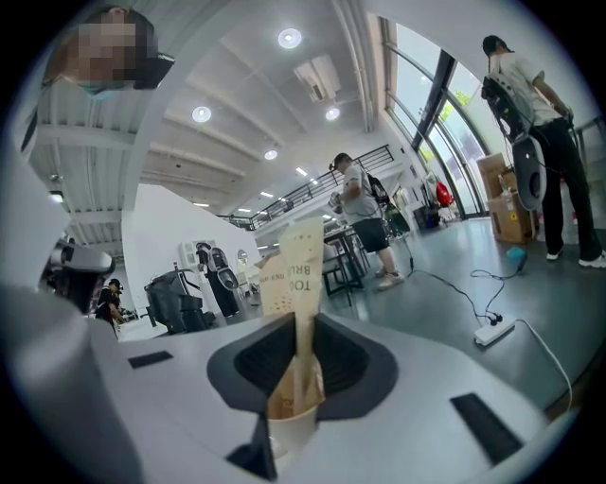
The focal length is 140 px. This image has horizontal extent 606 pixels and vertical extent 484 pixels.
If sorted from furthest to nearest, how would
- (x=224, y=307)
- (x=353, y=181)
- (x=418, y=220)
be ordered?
(x=418, y=220)
(x=224, y=307)
(x=353, y=181)

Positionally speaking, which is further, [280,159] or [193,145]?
[280,159]

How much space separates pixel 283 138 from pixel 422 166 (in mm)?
5843

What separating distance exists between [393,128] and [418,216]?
319.5 centimetres

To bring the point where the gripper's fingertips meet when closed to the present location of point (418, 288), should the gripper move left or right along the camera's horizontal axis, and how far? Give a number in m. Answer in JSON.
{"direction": "right", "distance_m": 1.072}

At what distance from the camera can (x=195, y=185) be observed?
628.3 centimetres

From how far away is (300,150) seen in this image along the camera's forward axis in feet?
20.501

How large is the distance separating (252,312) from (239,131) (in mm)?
6626

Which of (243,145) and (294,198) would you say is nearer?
(243,145)

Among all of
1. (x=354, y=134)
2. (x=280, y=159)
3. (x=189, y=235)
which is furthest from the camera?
(x=280, y=159)

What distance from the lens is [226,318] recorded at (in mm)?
2434

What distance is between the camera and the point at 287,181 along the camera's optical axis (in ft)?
25.880

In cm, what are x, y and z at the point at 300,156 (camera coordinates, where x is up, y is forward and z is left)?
(431.6, 635.9, 17.4)

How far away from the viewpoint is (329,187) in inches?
235.47

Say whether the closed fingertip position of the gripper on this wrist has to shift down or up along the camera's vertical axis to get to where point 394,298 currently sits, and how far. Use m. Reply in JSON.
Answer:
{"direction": "down", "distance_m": 0.445}

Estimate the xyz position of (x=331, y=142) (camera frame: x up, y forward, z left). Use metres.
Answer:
(4.665, 5.650, -1.263)

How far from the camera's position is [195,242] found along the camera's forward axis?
3.267 meters

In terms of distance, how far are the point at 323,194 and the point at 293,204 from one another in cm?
192.1

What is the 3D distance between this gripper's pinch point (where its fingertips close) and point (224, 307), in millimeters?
3168

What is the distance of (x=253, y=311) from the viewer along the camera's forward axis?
2.451 meters

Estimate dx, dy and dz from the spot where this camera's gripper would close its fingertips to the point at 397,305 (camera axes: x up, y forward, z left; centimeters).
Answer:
(-45.8, 90.2, -77.7)

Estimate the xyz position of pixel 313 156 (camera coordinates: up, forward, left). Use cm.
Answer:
(416.9, 613.6, -45.9)

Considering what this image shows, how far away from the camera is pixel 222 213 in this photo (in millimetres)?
8763

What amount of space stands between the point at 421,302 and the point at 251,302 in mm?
3238

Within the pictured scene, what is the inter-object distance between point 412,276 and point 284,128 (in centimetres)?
702.4

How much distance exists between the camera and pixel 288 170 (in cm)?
675.7

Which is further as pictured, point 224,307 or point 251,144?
point 251,144
